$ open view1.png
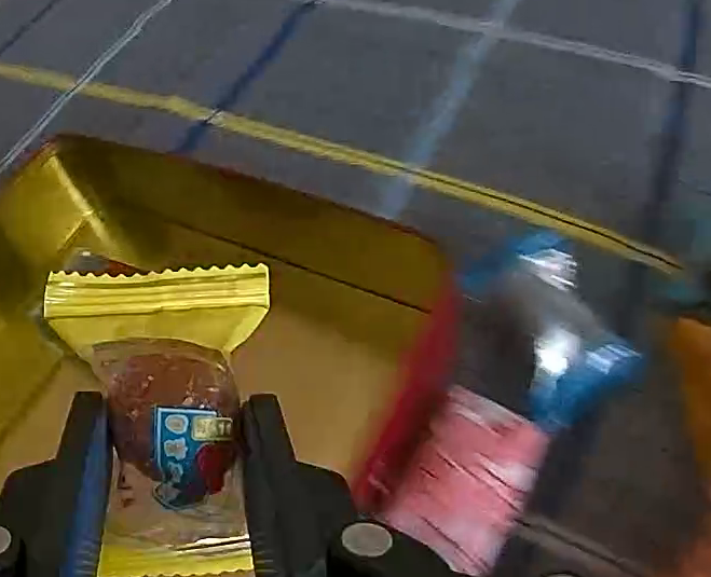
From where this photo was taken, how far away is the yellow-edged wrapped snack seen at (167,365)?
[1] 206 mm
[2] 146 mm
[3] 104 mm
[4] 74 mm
3
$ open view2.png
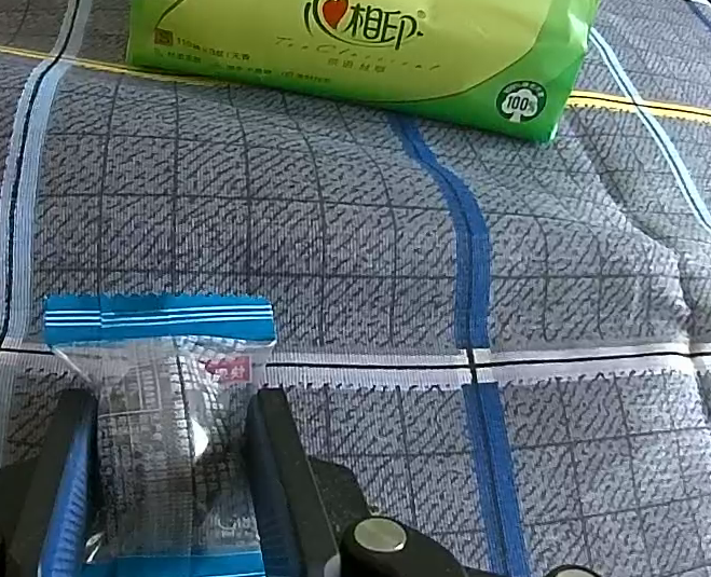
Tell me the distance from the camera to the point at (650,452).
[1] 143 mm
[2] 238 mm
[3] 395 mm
1
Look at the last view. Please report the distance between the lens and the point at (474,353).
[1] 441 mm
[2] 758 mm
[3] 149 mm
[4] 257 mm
3
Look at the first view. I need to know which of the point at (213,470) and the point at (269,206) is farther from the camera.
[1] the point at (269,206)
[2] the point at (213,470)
1
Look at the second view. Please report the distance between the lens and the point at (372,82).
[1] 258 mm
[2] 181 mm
2
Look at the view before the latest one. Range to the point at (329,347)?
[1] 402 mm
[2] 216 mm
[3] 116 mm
2
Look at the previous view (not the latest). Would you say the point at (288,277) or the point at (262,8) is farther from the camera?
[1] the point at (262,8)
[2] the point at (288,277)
1
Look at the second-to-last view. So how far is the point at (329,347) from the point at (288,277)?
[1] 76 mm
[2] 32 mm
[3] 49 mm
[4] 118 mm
2
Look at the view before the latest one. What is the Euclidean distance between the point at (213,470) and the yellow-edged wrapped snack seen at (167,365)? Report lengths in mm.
19 mm
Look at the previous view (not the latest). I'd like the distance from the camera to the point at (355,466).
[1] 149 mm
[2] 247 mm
1
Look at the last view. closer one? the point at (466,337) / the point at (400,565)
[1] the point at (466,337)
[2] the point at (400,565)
2
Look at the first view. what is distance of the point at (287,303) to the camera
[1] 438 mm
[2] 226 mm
2
